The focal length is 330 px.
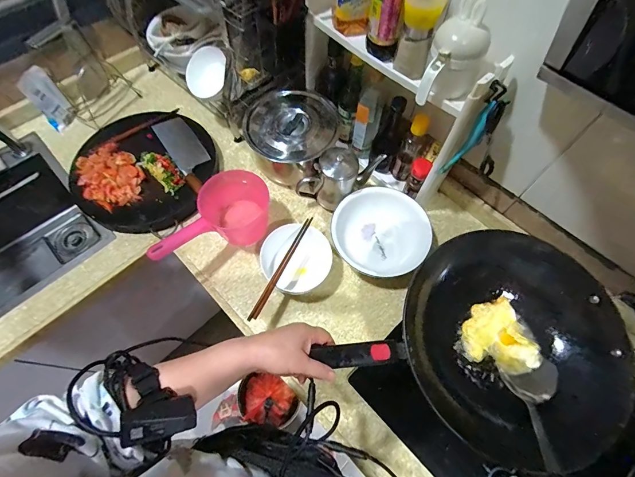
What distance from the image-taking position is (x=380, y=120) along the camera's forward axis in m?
0.760

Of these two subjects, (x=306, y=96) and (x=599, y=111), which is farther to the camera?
(x=306, y=96)

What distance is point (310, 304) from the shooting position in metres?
0.714

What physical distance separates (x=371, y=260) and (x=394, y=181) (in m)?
0.240

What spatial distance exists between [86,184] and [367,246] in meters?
0.662

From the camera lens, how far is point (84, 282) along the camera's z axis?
70.8 centimetres

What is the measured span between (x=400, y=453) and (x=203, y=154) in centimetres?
77.4

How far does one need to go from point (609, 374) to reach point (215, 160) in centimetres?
88.5

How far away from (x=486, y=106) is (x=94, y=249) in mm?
863

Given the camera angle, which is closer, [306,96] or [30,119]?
[306,96]

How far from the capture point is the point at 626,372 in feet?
1.698

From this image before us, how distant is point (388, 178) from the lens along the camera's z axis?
85.3 cm

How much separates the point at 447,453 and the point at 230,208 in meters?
0.651

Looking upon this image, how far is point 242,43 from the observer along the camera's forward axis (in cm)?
67.4

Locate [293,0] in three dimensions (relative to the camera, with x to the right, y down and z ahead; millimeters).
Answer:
(-44, -440, 612)

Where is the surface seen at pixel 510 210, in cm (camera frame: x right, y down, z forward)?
(42.7, -6.3, 73.0)

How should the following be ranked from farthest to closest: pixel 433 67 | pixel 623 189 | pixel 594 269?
pixel 623 189, pixel 594 269, pixel 433 67

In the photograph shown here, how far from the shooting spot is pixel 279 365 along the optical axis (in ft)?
1.385

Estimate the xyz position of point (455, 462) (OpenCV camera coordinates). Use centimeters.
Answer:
(24.6, 40.0, 59.0)

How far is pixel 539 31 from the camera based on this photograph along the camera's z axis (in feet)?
1.658

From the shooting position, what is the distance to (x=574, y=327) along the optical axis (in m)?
0.580

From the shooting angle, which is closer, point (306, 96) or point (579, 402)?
point (579, 402)

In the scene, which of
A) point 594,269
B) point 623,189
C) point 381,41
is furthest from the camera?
point 623,189
